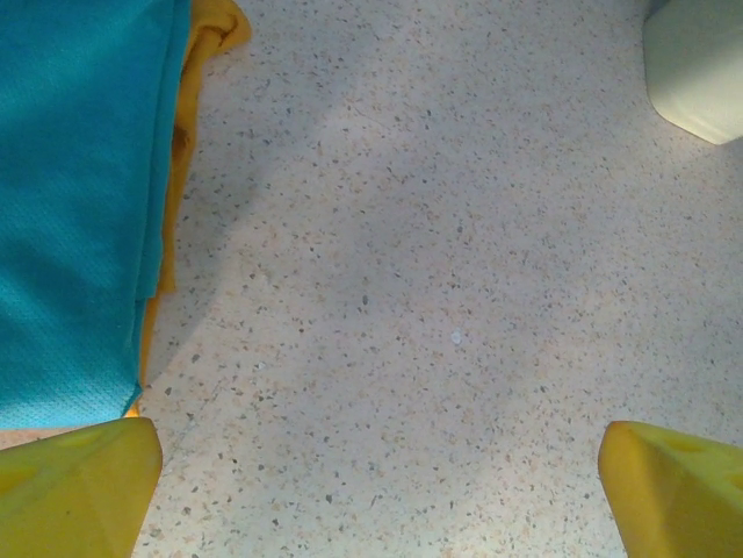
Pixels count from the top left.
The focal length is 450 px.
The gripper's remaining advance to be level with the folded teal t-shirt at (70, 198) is 8 cm.
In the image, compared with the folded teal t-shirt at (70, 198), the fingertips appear lower.
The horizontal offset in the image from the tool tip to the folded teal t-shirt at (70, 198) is 10 cm left.
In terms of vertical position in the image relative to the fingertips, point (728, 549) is further down.
